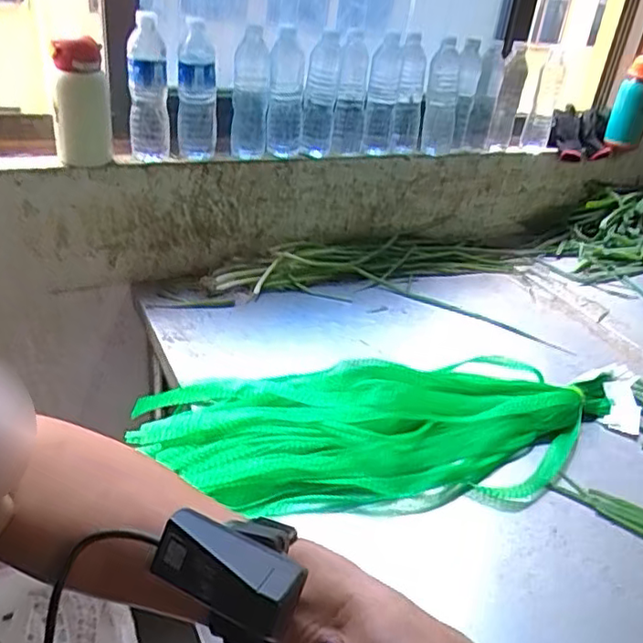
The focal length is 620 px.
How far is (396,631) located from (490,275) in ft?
3.96

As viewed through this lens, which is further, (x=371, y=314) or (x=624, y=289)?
(x=624, y=289)

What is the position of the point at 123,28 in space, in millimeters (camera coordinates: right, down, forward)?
(-321, -475, 1001)

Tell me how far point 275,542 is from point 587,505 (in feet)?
1.97

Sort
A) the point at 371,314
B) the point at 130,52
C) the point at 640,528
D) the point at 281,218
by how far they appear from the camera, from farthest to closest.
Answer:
the point at 281,218 > the point at 371,314 > the point at 130,52 > the point at 640,528

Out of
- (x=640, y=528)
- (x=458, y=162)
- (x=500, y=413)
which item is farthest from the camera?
(x=458, y=162)

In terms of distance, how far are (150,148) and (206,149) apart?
3.99 inches

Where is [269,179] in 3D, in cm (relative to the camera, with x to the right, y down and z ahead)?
(-10.3, -28.3, 123.1)

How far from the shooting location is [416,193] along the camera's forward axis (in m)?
1.41

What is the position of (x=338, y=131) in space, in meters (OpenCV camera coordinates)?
(0.035, -0.398, 1.291)

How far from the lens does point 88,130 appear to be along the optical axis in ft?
3.29

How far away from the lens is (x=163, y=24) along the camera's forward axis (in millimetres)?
1061

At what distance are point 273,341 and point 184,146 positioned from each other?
0.40 meters

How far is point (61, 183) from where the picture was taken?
1.03 metres

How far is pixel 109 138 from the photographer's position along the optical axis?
1027 millimetres

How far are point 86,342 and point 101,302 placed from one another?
78 millimetres

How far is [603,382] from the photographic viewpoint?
3.132 feet

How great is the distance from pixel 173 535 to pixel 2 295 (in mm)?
913

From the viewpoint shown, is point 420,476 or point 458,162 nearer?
point 420,476

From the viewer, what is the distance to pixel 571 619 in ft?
2.05

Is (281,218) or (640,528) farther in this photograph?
(281,218)

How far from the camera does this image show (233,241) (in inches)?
48.78

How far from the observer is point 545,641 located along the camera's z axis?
603 millimetres
